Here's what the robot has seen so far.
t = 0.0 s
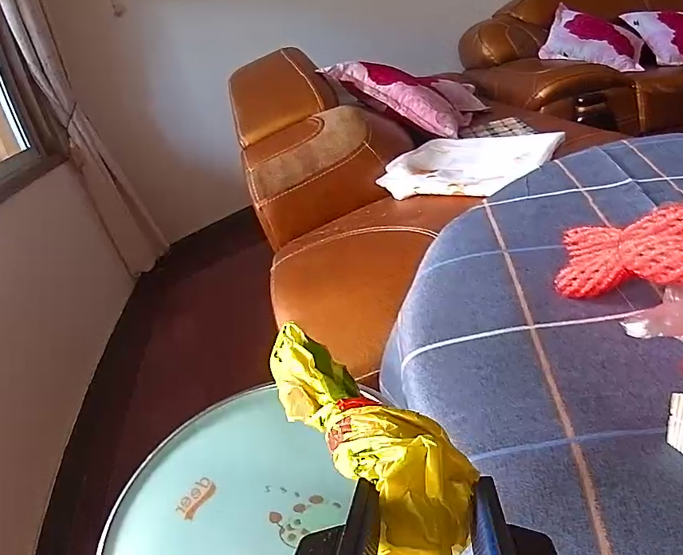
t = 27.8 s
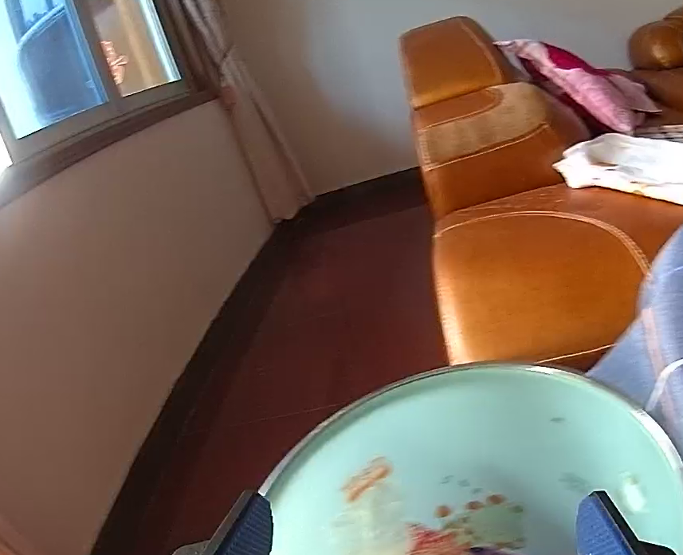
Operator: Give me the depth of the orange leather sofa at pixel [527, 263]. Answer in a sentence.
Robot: Measured from the camera, the orange leather sofa at pixel [527, 263] is 0.80 m away.
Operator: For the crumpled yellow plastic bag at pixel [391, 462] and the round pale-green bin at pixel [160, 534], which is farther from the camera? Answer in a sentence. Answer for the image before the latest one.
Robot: As for the crumpled yellow plastic bag at pixel [391, 462] and the round pale-green bin at pixel [160, 534], the farther away is the round pale-green bin.
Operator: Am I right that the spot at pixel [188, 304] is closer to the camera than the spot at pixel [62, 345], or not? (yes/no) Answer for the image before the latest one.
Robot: no
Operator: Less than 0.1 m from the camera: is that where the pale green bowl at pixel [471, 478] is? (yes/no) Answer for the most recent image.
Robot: no
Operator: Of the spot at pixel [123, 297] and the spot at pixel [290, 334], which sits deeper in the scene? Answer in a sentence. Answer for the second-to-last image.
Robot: When the spot at pixel [123, 297] and the spot at pixel [290, 334] are compared by camera distance, the farther is the spot at pixel [123, 297].
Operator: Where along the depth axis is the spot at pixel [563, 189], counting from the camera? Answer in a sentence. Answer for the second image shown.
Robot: Measured from the camera, the spot at pixel [563, 189] is 0.99 m away.
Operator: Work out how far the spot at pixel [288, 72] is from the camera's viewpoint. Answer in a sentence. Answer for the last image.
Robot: The camera's distance to the spot at pixel [288, 72] comes out to 2.43 m.
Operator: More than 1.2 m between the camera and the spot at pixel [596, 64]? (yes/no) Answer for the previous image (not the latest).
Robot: yes
